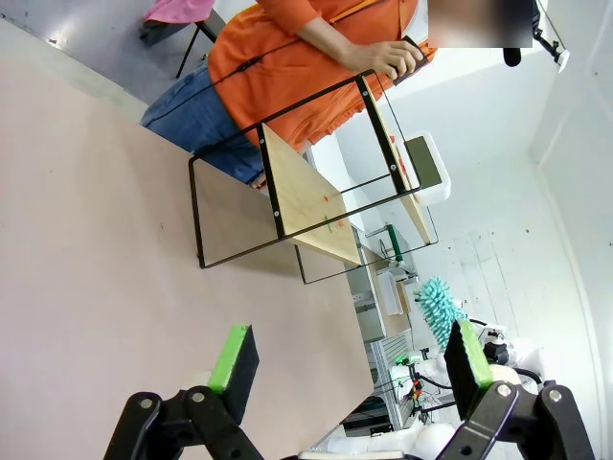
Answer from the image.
> So how much further back is the spot at (526, 205) than the spot at (157, 418), then? Tell me briefly.
The spot at (526, 205) is farther from the camera than the spot at (157, 418) by 11.8 ft.
> So how much further back is the spot at (500, 294) than the spot at (579, 163), then? Tell me briefly.
The spot at (500, 294) is farther from the camera than the spot at (579, 163) by 2.3 ft.
> So how much further back is the spot at (460, 229) than the spot at (524, 324), then? Tell me briefly.
The spot at (460, 229) is farther from the camera than the spot at (524, 324) by 1.9 ft.
